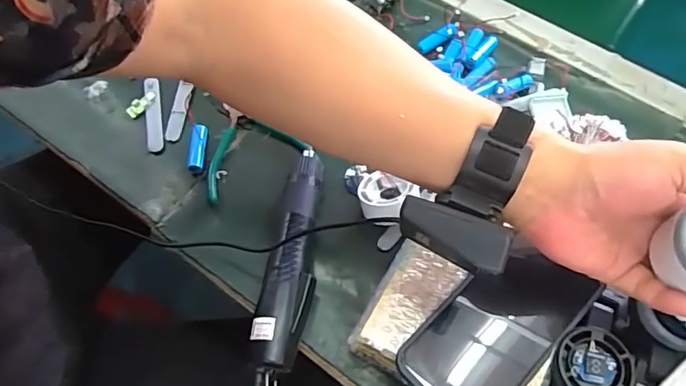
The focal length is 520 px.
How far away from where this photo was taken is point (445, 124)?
0.317m

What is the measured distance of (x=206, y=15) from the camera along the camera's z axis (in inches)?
12.33

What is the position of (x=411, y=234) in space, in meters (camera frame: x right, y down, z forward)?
(0.044, 0.027, 0.338)

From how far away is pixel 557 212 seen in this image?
0.317 m

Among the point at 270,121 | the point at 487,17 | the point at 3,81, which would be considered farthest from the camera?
the point at 487,17

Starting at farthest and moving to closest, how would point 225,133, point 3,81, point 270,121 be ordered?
point 225,133 → point 270,121 → point 3,81

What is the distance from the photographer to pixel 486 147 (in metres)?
0.313

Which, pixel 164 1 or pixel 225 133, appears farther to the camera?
pixel 225 133

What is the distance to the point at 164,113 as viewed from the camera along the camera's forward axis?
0.539m

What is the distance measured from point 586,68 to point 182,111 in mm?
433

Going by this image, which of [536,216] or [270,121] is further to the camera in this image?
[270,121]

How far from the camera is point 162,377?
1.924 feet

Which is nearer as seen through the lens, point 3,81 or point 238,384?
point 3,81

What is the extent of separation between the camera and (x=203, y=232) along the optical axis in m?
0.488

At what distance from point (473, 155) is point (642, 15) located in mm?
502

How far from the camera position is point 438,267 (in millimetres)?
418

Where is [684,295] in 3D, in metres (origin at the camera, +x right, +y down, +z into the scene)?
(0.207, 0.062, 0.318)

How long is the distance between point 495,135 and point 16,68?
0.276m

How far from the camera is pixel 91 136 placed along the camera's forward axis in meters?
0.530

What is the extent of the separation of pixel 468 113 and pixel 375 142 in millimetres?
59

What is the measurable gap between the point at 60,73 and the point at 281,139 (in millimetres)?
261

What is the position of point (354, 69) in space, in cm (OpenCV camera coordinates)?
(0.7, -7.5, 31.8)

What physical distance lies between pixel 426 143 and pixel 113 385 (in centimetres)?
45.7
